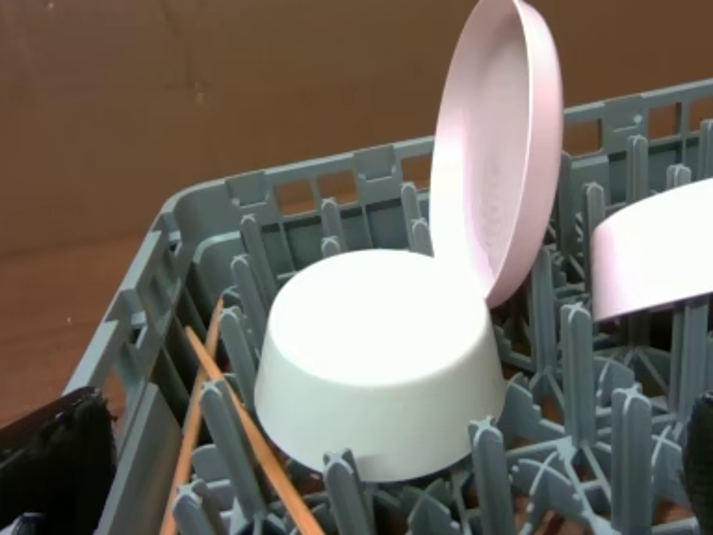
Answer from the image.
> Going 30 cm along the direction the fingers point: short of the grey dish rack at (574, 457) still?
No.
> Tell me which way, left or right, the TCP should go for the grey dish rack at (574, 457).
Right.
